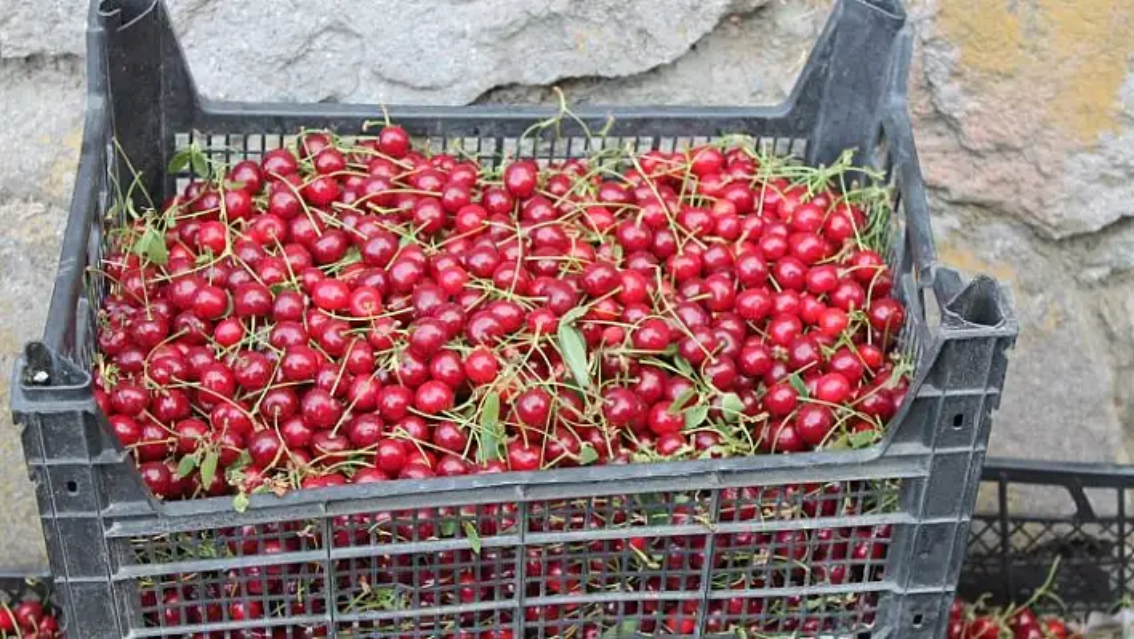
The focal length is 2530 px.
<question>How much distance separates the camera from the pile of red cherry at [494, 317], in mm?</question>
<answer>approximately 1411 millimetres</answer>
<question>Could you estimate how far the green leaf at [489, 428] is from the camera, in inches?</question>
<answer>approximately 53.6 inches</answer>
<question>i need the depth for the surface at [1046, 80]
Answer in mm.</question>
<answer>approximately 1735 millimetres</answer>
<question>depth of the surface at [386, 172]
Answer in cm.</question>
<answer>approximately 153.0 centimetres</answer>
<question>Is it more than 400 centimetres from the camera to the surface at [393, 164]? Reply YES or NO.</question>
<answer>NO</answer>
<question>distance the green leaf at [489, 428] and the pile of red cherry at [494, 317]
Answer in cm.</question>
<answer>approximately 7.7 centimetres</answer>
